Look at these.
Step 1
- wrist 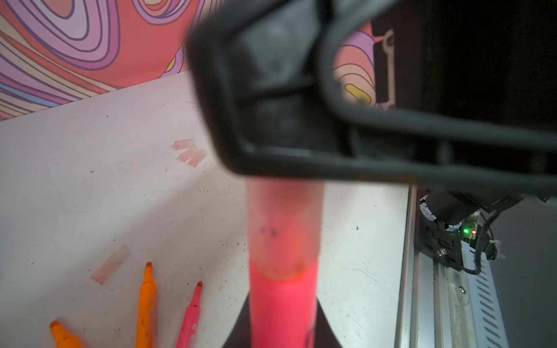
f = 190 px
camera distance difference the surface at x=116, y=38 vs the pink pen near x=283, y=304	42.0 cm
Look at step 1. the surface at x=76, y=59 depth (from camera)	43.2 cm
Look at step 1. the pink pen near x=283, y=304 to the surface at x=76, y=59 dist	64.7 cm
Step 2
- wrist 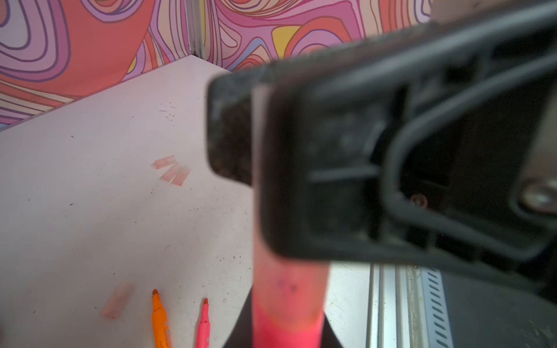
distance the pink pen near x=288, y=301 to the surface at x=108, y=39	70.3 cm
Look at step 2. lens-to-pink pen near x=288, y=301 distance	5.4 cm
